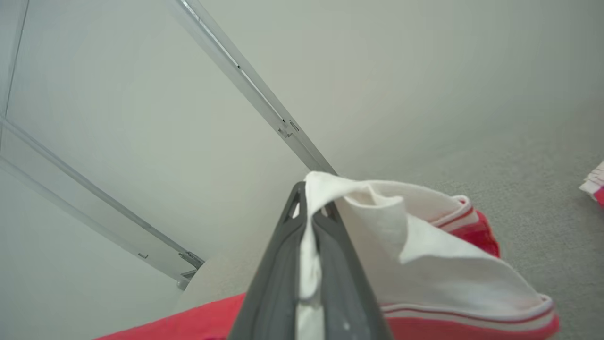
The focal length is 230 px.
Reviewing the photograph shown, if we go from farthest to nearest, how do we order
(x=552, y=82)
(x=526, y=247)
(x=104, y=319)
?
(x=104, y=319) → (x=552, y=82) → (x=526, y=247)

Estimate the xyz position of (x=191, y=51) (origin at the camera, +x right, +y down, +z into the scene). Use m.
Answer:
(-0.291, -0.312, 0.613)

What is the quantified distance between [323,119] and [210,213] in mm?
677

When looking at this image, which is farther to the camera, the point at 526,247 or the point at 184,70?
the point at 184,70

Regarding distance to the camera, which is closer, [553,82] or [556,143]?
[556,143]

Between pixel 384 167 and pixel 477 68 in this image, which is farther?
pixel 384 167

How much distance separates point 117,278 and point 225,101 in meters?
0.865

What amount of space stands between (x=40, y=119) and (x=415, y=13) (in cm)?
130.4

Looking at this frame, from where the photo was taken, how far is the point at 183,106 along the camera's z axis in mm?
721

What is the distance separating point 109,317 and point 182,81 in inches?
38.47

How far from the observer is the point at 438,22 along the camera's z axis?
0.496 metres

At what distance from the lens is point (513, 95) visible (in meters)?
0.550

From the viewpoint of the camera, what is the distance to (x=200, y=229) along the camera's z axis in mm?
1122

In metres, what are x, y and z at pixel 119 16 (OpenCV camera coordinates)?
(-0.472, -0.398, 0.583)

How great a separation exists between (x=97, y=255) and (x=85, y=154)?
409 millimetres

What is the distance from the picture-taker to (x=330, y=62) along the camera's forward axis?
1.934 ft

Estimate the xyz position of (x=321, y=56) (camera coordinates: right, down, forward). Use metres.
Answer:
(0.054, -0.283, 0.586)

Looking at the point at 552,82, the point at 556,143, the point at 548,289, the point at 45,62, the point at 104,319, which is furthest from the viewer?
the point at 104,319

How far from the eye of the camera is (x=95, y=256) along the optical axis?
0.877 meters

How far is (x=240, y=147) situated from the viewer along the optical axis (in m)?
0.788

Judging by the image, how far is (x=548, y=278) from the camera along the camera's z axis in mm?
206

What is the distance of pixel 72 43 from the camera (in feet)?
2.112

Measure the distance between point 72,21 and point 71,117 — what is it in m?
0.361
